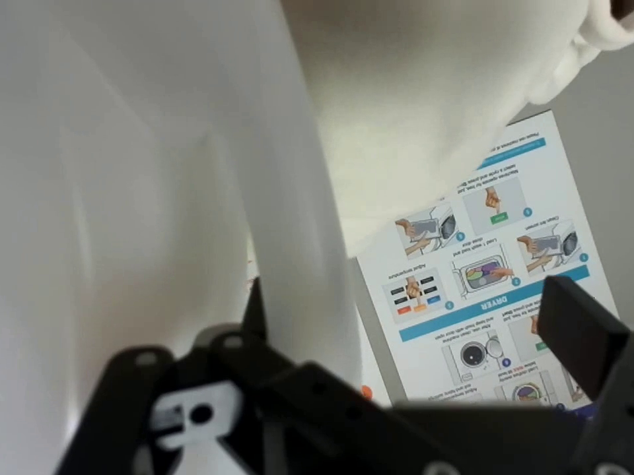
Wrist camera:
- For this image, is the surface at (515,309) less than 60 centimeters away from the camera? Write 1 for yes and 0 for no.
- 0
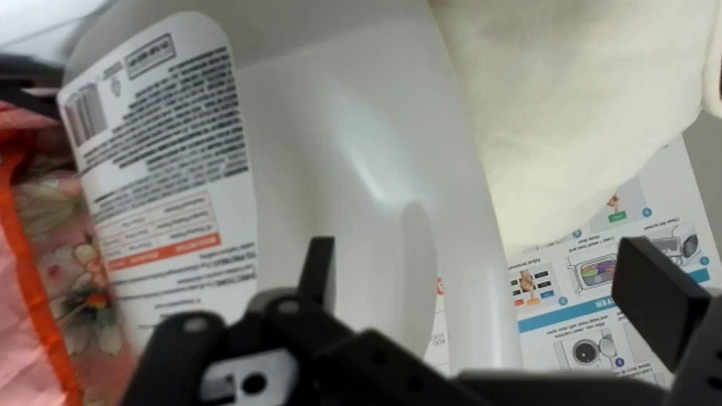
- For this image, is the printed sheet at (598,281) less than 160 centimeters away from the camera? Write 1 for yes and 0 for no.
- 1
